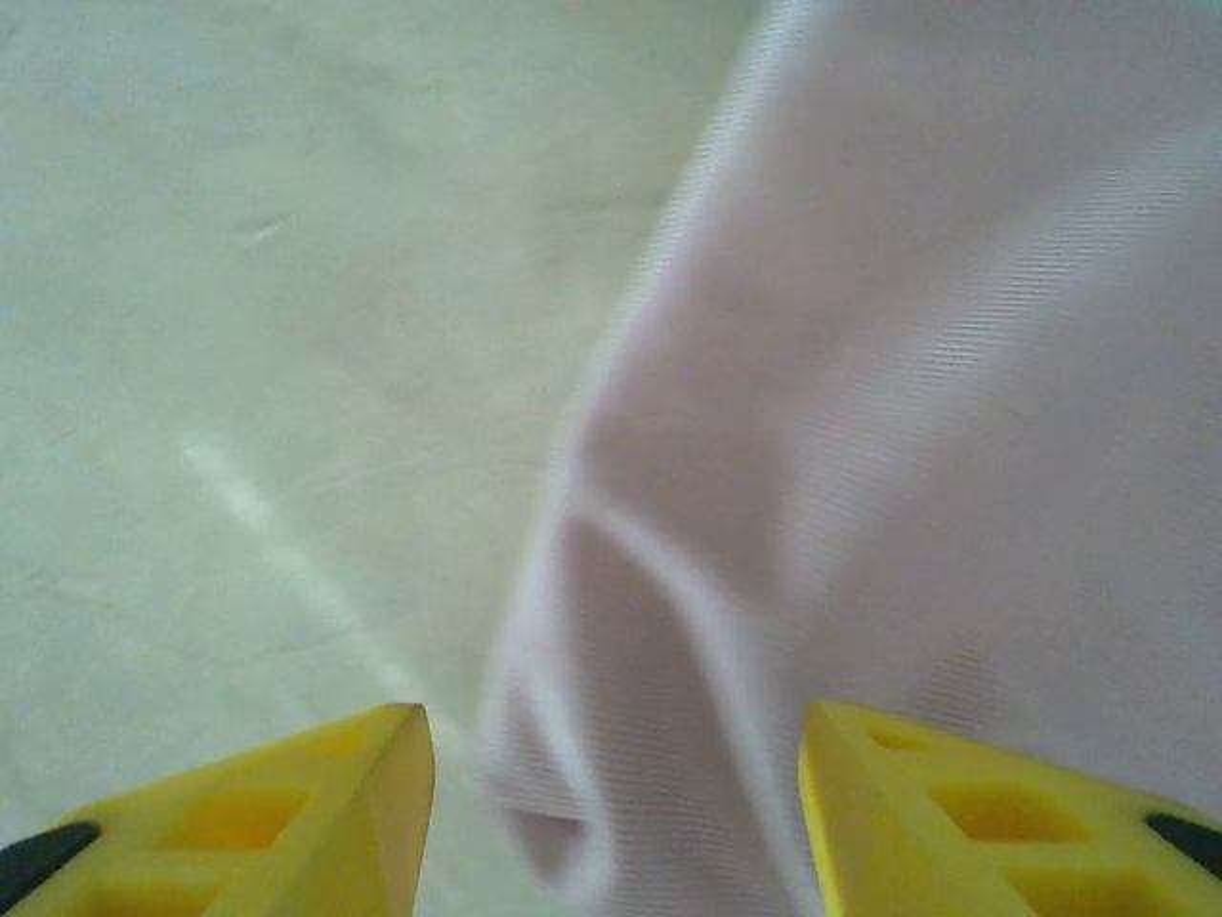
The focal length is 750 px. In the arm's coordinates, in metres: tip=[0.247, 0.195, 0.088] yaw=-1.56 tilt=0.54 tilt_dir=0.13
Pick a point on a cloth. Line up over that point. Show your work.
Cloth: pixel (888, 457)
Where the gripper would land: (638, 646)
Gap right in the picture ≈ 0.055 m
Gap up in the picture ≈ 0.039 m
Picture right, in the arm's axes = (cos(yaw), sin(yaw)) = (cos(-1.56), sin(-1.56)) = (0.011, -1.000)
Picture up, in the arm's axes = (-sin(yaw), cos(yaw)) = (1.000, 0.011)
Move = gap right × picture right + gap up × picture up = 0.055 × (0.011, -1.000) + 0.039 × (1.000, 0.011) = (0.040, -0.055) m
Target = tip + move = (0.247, 0.195) + (0.040, -0.055) = (0.287, 0.140) m
Length of the move = √(0.040² + (-0.055)²) = 0.068 m
Lined up to begin with (within 0.02 m)? 0.068 ≥ 0.02, so no
